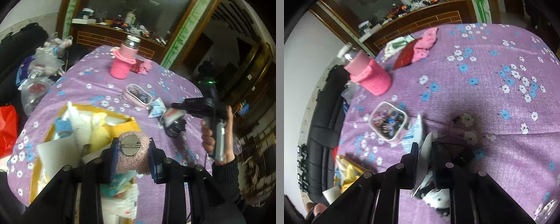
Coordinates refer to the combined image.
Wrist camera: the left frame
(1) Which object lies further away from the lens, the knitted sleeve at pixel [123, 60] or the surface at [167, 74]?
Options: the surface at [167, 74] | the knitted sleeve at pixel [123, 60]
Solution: the surface at [167, 74]
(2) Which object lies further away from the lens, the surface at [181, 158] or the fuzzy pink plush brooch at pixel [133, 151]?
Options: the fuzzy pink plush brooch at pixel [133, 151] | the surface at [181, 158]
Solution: the surface at [181, 158]
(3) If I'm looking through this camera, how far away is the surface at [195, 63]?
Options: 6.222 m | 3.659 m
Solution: 3.659 m
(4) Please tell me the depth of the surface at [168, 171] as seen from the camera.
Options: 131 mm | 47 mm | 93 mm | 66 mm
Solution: 66 mm
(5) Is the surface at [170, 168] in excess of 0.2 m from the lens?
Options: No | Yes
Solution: No
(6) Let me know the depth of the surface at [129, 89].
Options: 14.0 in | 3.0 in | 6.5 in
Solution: 14.0 in
